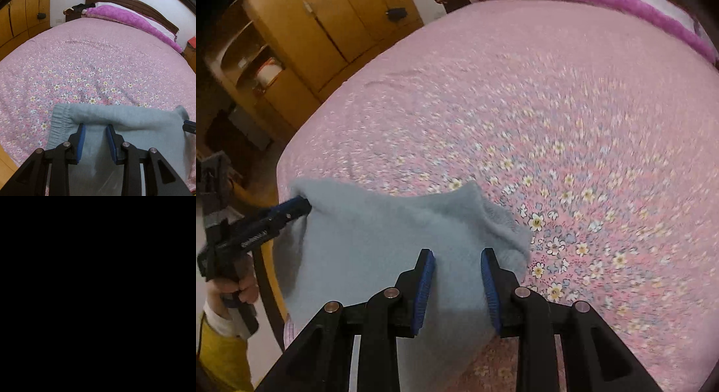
[request] I'd like to know the distance between the bedspread at pixel (83,68) and the bed at pixel (98,63). Give it in cm. Round it. Answer in JSON.
[reply] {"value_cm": 4}
[request] I want the depth gap: how far behind the bedspread at pixel (83,68) is the point at (142,66) in cm? Round it. Answer in JSON.
[reply] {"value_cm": 6}
[request] I want to know how far the bed at pixel (98,63) is from the camera. Give it in cm. Round it. Answer in JSON.
[reply] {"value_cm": 22}
[request] I'd like the distance from the camera to the point at (88,131). Give it in cm. Round it. Answer in JSON.
[reply] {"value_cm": 12}
[request] Taking depth into account, what's the distance between the point at (34,135) and the point at (142,66) in cm? Round it. Answer in JSON.
[reply] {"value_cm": 33}
[request] From where the camera sits, does the point at (130,110) lie nearer than the point at (65,54)? Answer in JSON.
[reply] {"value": true}
[request] Give the 3D distance separating the point at (130,110) and the point at (114,118). Give it in cm. Round it. Answer in JSON.
[reply] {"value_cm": 3}
